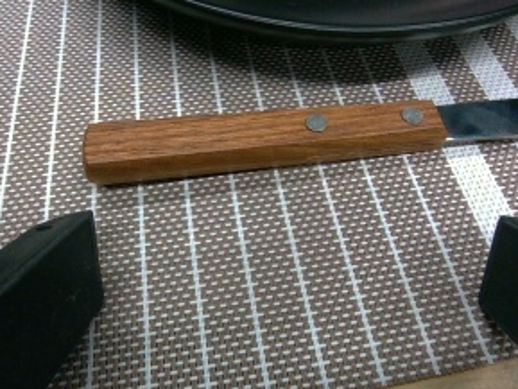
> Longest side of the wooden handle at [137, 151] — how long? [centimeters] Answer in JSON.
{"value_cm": 9.6}
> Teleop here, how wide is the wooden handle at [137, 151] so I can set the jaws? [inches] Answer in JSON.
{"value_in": 0.6}
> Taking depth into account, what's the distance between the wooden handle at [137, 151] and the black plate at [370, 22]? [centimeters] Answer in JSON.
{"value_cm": 7.8}
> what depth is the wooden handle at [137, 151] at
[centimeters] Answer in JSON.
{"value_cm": 9.8}
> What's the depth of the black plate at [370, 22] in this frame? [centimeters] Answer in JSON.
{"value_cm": 11.5}
